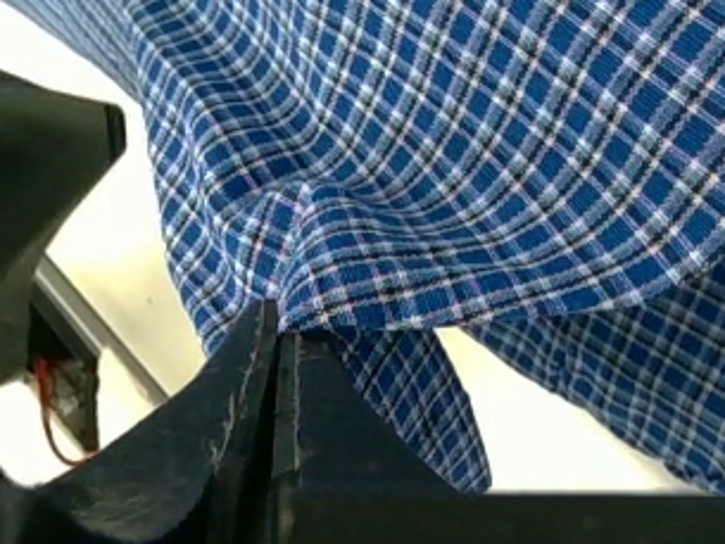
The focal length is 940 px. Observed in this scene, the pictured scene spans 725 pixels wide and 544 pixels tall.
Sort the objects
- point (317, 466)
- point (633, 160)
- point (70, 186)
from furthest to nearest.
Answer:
1. point (70, 186)
2. point (633, 160)
3. point (317, 466)

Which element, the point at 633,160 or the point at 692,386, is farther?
the point at 692,386

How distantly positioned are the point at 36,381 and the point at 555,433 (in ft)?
1.413

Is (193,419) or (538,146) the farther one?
(538,146)

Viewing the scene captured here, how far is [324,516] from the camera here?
0.034 meters

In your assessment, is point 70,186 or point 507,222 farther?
point 70,186

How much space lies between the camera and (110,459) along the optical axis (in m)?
0.086

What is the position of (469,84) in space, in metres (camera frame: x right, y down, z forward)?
(0.018, -0.032, 0.159)

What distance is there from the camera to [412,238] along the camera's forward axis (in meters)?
0.153

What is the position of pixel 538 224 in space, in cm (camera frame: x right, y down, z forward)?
(2.9, -0.8, 15.4)

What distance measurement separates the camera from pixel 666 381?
19.4 cm

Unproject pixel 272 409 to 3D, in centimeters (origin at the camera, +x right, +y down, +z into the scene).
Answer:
(-1.0, 1.5, 10.1)

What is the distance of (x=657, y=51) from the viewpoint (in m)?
0.137

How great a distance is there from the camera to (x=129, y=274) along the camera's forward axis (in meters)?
0.458

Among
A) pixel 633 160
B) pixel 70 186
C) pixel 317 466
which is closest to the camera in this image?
pixel 317 466

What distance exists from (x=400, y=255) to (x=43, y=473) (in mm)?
581

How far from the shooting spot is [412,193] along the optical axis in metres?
0.171

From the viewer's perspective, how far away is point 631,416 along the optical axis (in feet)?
0.673

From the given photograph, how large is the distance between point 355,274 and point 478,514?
10.7 cm

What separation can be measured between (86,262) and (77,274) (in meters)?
0.024

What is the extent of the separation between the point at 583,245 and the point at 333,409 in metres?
0.066

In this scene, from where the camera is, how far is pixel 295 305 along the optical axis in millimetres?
136

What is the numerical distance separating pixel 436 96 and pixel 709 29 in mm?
48
